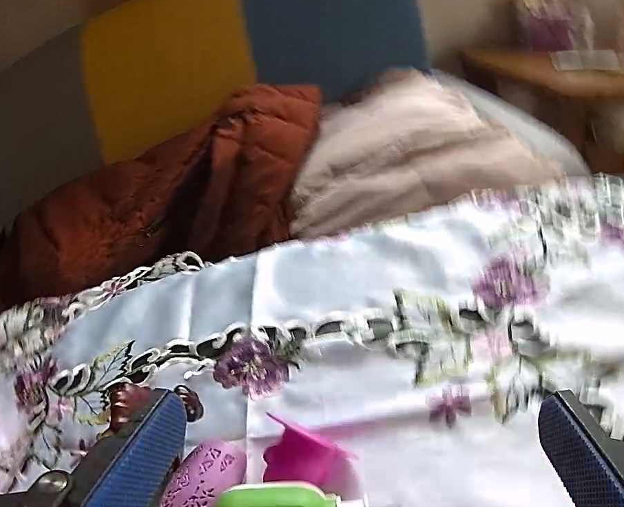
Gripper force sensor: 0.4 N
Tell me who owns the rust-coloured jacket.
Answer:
I can't tell from the photo.
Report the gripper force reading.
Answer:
0.4 N
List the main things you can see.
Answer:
I can see a floral tablecloth, two puffy jackets, a bright pink object, a purple egg-shaped object, something green, a striped backrest and a wooden table.
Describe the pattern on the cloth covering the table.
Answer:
Purple flowers with green leaves
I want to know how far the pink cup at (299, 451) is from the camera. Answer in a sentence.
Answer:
The depth is 20.8 cm.
